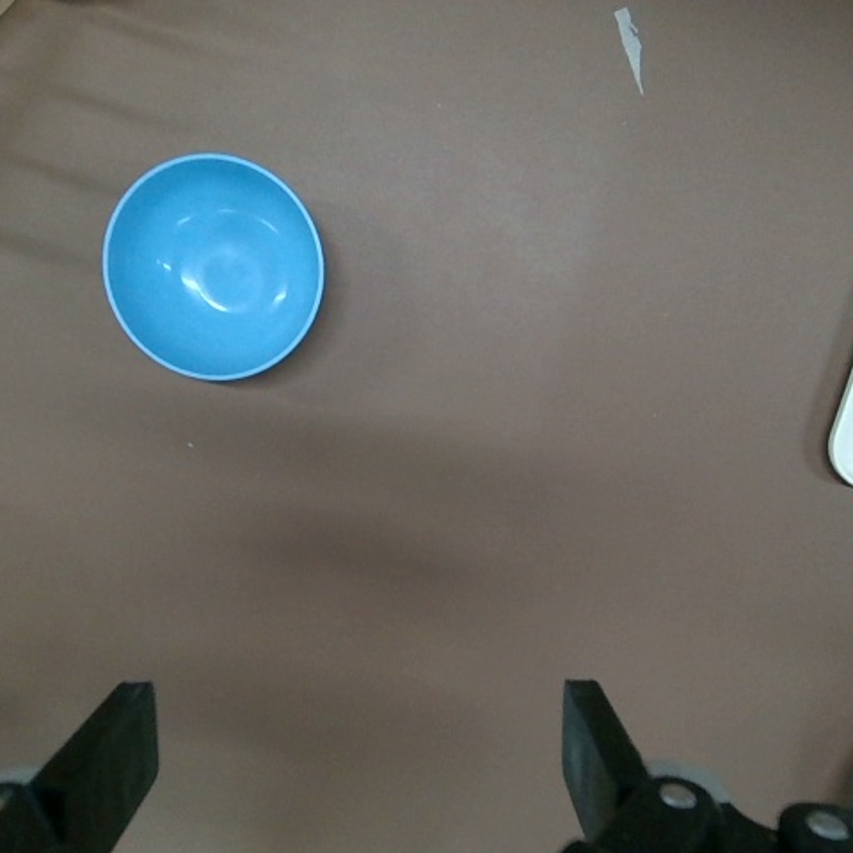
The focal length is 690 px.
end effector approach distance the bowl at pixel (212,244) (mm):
297
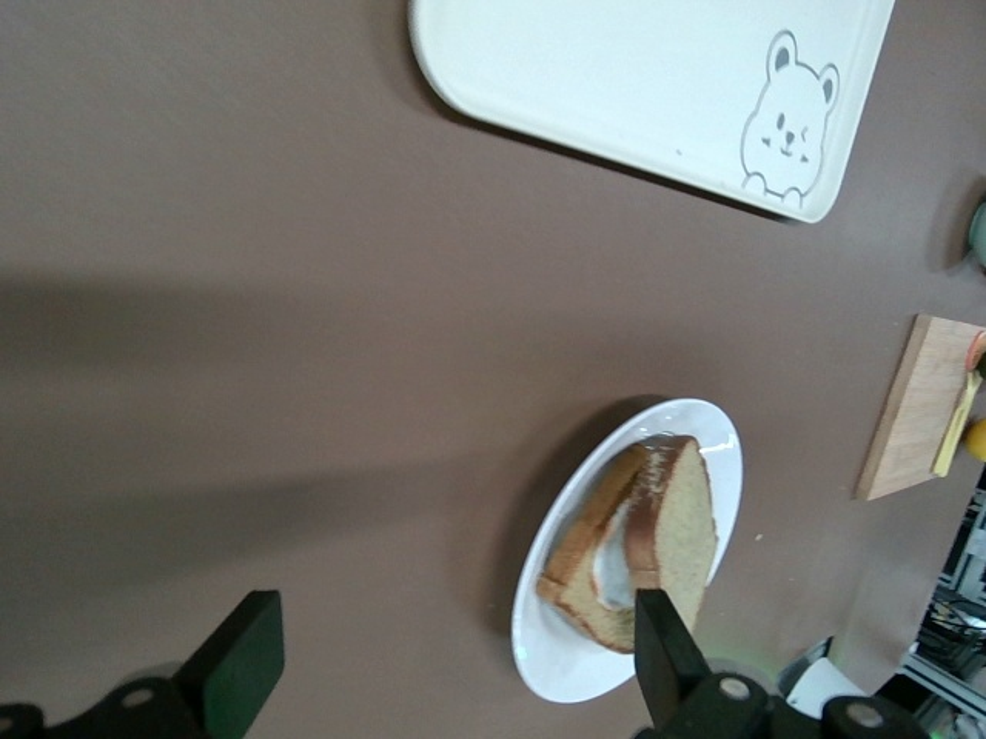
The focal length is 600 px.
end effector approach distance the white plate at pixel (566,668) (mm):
222
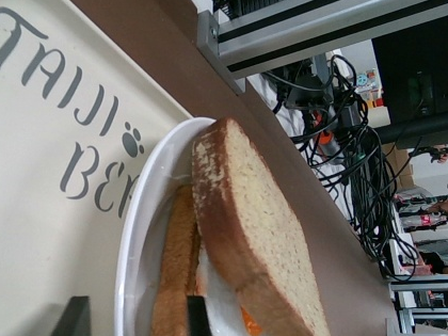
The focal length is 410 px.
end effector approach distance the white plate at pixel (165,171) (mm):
41
